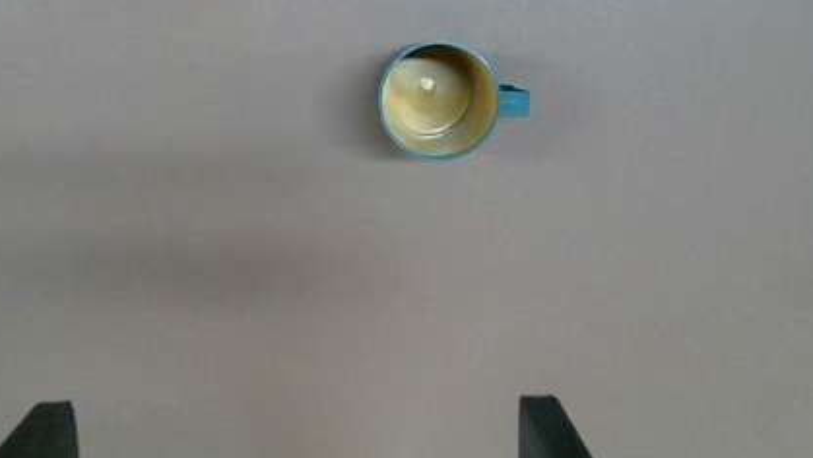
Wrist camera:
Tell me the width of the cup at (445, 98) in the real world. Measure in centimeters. ~9.5 cm
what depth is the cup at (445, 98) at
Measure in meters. ~0.596 m
